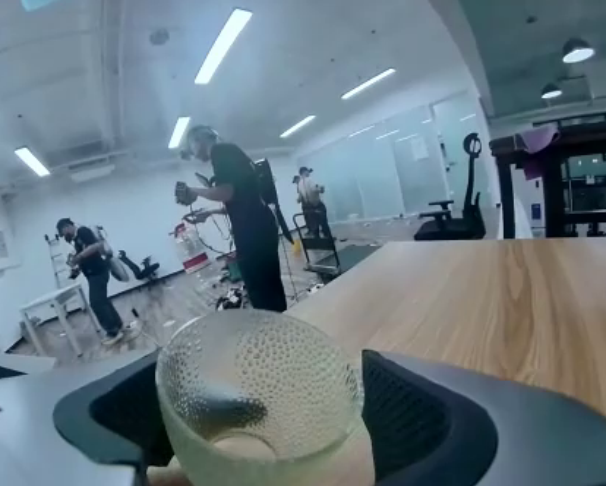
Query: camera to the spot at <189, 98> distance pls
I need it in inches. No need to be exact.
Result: 137 in
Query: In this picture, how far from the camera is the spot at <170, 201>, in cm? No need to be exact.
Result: 492 cm
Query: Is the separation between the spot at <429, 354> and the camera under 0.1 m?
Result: no
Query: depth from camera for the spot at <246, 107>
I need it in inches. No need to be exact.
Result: 181 in
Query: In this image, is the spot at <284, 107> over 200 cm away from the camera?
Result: yes
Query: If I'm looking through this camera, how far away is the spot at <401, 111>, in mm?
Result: 4459 mm
